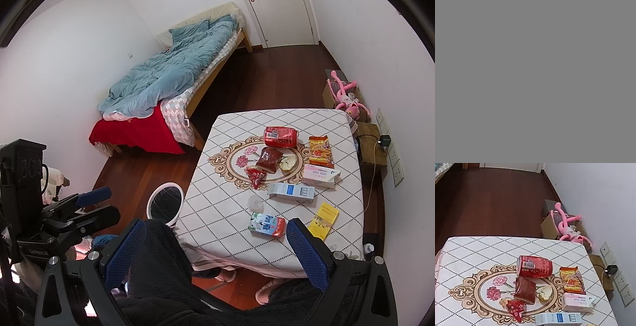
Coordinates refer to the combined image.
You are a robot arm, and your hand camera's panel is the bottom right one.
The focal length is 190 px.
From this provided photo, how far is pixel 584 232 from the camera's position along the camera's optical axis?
141.1 cm

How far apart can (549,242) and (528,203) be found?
122.5 centimetres

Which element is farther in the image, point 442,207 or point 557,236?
point 442,207

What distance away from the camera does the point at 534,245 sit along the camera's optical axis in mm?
712

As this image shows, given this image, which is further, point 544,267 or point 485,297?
point 544,267

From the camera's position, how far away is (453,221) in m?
1.426

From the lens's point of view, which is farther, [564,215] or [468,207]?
[468,207]

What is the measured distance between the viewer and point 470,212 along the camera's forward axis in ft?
5.115

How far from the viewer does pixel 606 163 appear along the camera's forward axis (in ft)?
3.970

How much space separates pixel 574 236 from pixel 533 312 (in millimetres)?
796

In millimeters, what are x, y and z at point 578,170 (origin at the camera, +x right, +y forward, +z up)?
(379, 1630, 726)

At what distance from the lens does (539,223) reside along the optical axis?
1.641 m

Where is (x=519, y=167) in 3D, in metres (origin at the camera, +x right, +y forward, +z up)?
(-0.260, 2.656, 1.200)

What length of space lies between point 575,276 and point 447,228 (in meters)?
1.132

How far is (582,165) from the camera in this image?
1551 mm

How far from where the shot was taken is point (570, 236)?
1.201 m

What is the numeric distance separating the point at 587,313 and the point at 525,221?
47.00 inches
